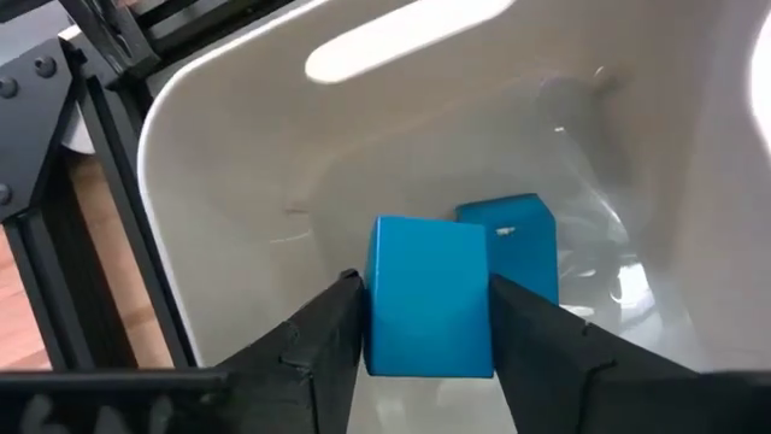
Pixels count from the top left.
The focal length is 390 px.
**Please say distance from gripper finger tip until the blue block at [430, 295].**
13 millimetres.

